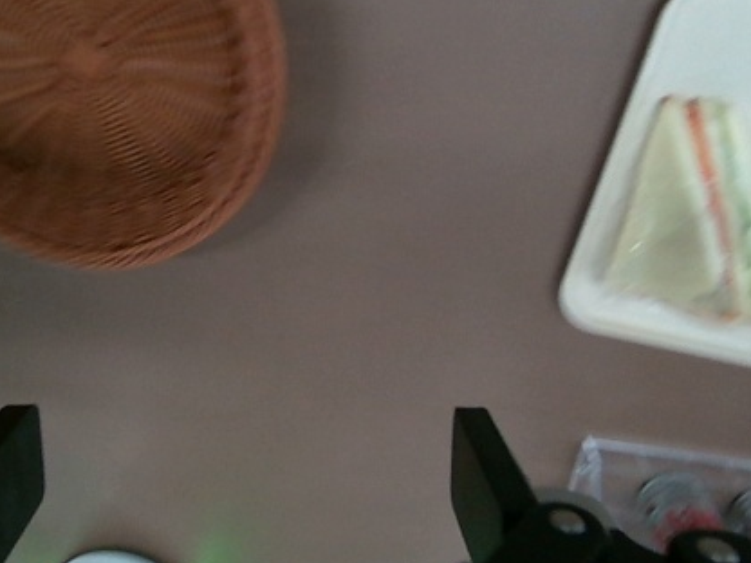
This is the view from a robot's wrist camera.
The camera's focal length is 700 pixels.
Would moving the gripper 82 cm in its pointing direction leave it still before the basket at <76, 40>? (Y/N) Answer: N.
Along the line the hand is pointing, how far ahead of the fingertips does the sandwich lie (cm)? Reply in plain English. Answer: Still 33.2 cm.
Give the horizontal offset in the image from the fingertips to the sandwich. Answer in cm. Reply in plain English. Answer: 29.1 cm to the right, approximately.
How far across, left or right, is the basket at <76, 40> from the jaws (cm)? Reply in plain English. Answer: From here, 14.8 cm to the left.
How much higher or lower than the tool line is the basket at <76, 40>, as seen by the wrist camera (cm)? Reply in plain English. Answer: Shift 10.4 cm up to line up.
